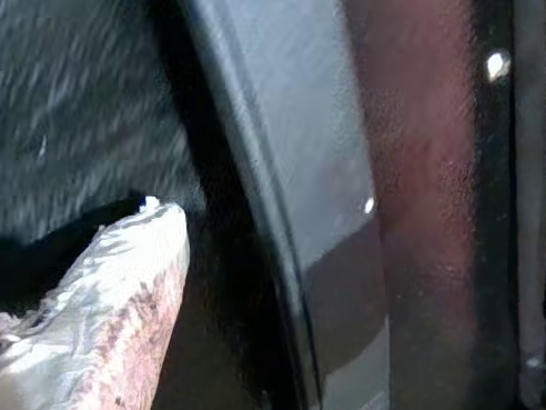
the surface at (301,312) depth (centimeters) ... 15.7
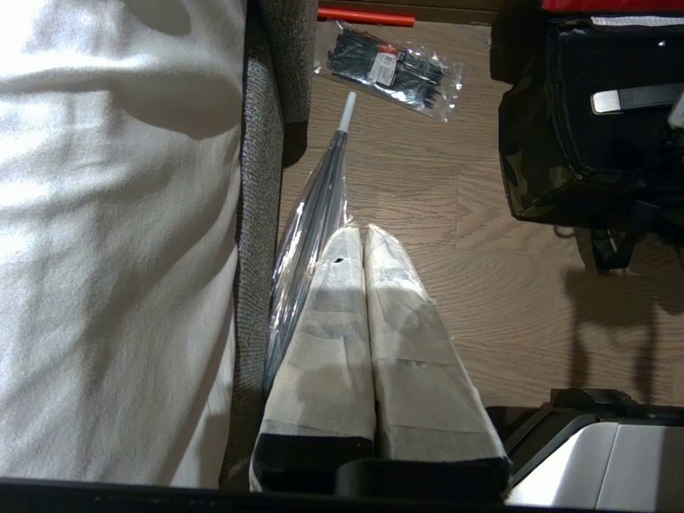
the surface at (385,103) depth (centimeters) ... 72.8
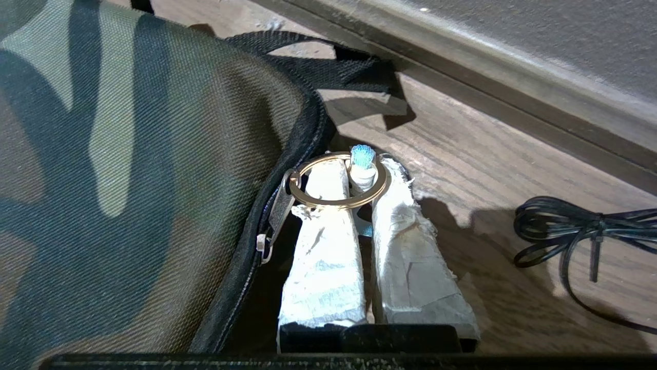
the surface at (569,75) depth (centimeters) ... 18.0
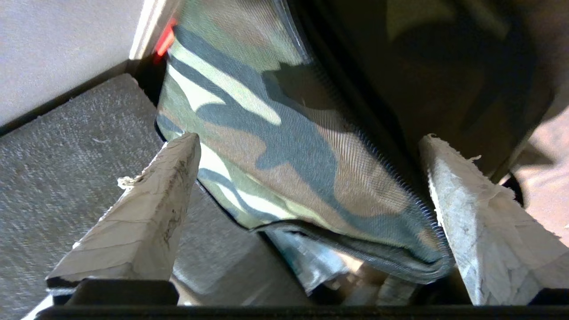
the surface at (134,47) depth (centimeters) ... 54.1
